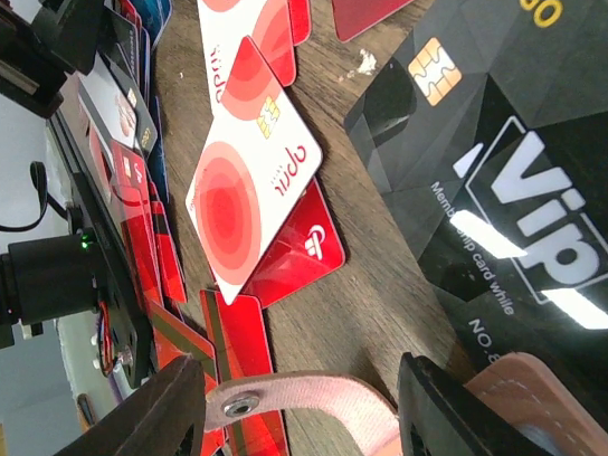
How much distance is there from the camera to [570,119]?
0.069 m

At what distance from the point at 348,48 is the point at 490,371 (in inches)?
3.06

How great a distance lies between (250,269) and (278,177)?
0.039m

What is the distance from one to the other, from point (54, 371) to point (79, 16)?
3.703 meters

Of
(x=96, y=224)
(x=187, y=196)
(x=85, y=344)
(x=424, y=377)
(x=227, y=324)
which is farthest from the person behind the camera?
(x=85, y=344)

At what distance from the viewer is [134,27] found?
196 mm

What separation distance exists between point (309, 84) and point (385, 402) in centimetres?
8.6

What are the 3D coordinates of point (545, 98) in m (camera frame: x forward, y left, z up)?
(0.071, -0.039, 0.021)

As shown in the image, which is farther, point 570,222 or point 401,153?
point 401,153

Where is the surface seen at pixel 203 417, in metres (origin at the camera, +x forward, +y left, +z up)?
(0.101, 0.023, -0.044)

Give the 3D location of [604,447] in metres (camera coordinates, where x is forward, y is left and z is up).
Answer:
(0.071, -0.048, -0.035)

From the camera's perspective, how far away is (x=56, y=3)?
0.733 feet

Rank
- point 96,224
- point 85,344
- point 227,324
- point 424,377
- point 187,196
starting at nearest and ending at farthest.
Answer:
point 424,377
point 227,324
point 187,196
point 96,224
point 85,344

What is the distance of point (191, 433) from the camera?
0.091 metres

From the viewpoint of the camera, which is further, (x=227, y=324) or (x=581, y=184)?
(x=227, y=324)

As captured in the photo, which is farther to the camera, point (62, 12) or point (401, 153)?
point (62, 12)

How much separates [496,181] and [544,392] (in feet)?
0.124

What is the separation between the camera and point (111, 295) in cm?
32.3

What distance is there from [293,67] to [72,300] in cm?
27.7

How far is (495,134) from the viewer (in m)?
0.079

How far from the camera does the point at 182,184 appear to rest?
0.666ft

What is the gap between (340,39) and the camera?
0.348ft

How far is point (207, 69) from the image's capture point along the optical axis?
0.161 m
